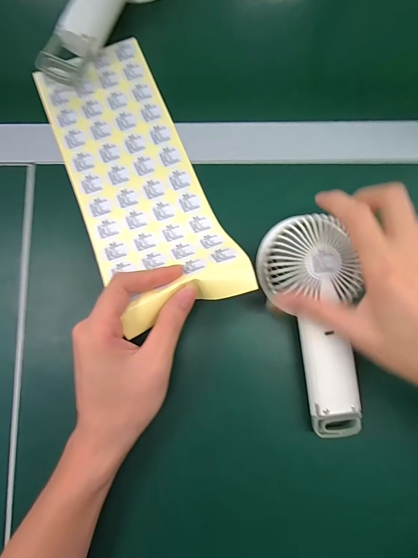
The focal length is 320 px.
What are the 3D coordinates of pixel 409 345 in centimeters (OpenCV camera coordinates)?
(12.6, 4.2, 20.3)

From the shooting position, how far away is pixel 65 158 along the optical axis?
30.8 centimetres

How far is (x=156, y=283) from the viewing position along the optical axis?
234mm

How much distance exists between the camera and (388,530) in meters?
0.28

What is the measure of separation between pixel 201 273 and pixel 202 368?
0.12 m

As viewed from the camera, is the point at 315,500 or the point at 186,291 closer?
the point at 186,291

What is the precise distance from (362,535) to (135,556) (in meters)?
0.19

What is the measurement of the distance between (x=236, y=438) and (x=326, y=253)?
0.20 m

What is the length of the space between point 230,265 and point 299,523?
0.799ft

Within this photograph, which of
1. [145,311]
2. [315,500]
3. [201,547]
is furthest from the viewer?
[315,500]

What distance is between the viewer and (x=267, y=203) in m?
0.53

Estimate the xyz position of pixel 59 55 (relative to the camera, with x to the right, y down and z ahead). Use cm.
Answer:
(-14.6, -21.8, 31.4)

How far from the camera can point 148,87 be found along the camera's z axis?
1.064 ft

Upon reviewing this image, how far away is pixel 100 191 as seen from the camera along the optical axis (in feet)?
0.99

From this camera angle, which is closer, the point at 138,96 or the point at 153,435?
the point at 153,435

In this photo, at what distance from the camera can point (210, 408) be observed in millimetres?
312

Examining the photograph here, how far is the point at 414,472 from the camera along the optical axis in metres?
0.28

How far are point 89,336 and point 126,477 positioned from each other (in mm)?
146

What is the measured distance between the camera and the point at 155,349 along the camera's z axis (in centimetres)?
22.5

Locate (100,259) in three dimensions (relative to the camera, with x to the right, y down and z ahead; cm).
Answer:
(-9.2, -1.7, 27.3)

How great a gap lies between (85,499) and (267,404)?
0.592ft

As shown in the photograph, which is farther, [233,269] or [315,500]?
[315,500]

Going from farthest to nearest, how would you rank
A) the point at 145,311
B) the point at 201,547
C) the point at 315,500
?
the point at 315,500
the point at 201,547
the point at 145,311
